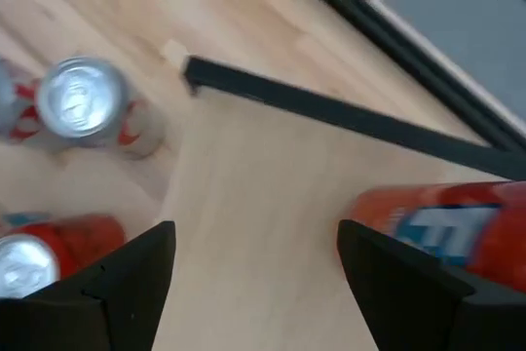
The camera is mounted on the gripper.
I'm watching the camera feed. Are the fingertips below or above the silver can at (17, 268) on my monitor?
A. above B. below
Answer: A
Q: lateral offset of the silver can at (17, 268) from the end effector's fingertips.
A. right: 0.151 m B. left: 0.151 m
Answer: B
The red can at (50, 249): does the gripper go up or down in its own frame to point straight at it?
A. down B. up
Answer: A
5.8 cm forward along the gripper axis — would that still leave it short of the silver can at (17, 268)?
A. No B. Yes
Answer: B
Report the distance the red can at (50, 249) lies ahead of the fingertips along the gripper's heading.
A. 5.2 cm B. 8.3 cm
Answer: B
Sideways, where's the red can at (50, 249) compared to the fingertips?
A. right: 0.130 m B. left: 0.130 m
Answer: B
